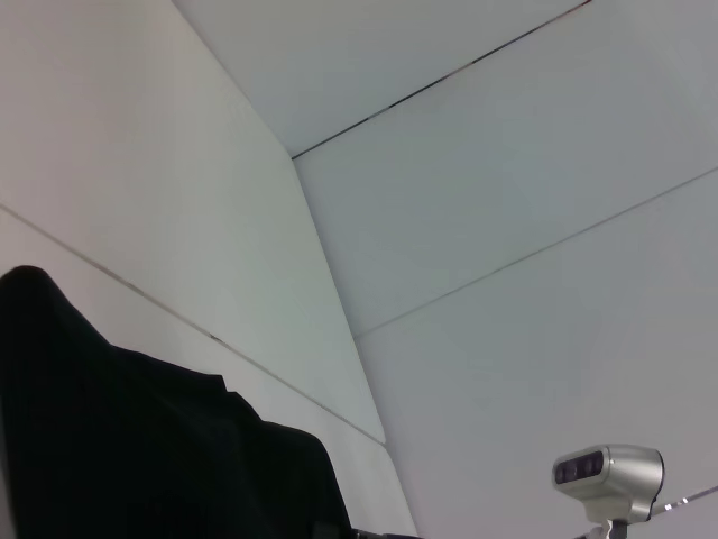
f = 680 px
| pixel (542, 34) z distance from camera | 1.146 m |
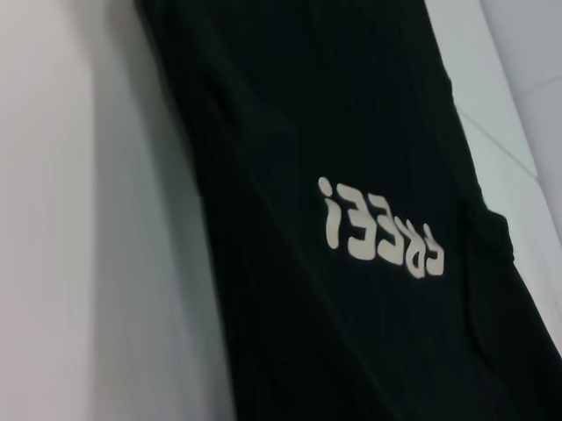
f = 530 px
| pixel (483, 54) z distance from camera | 0.947 m |
